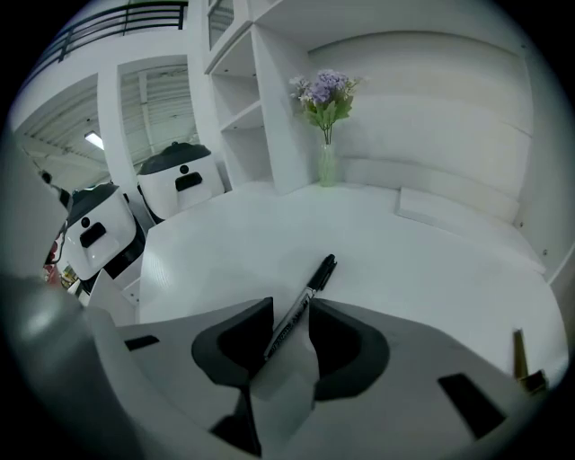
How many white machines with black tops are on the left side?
two
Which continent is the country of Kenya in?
Kenya is in Africa.
From where the camera is, is the point at [278, 119] the more distant one compared to the pen at [310, 290]? Return JSON.
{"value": true}
Does the point at [262, 194] fall at a range of less than 250 millimeters from the camera? Return JSON.
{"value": false}
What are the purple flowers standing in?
The purple flowers are standing in a clear, greenish vase.
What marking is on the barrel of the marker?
dark printed lettering
At what distance from the camera does the point at [278, 159] appear? Give it in millimetres. Return JSON.
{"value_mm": 338}
How far does the camera sit from the point at [197, 271]? Give it in millimetres. Return JSON.
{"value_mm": 167}
